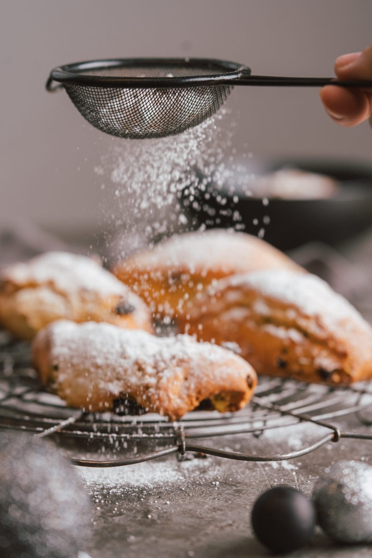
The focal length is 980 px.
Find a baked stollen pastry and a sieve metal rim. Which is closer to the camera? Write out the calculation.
Baked stollen pastry: pixel (139, 369), depth ≈ 42.1 cm
Sieve metal rim: pixel (146, 83), depth ≈ 37.3 cm
Comparison: 37.3 < 42.1
Closer to the camera: sieve metal rim
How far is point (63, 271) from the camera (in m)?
0.557
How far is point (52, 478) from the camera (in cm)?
33.1
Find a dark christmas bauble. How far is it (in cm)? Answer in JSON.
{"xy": [283, 519], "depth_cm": 32.8}
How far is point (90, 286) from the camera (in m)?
0.544
